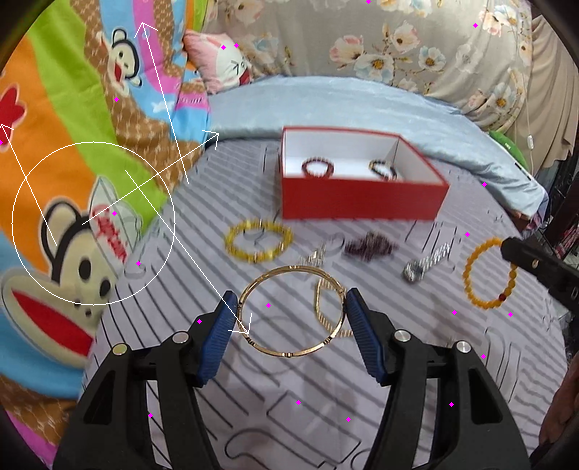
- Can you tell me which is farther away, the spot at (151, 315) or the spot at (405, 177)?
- The spot at (405, 177).
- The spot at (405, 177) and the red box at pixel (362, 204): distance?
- Roughly 17.6 centimeters.
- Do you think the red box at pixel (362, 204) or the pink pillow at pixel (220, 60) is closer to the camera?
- The red box.
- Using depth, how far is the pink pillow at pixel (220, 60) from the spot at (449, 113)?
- Roughly 119.3 centimeters.
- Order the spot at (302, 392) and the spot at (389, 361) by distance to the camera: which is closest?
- The spot at (389, 361).
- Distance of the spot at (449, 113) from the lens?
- Roughly 85.6 centimeters.
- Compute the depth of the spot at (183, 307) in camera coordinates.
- Roughly 19.5 centimeters.
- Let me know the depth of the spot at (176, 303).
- Roughly 19.7 centimeters.
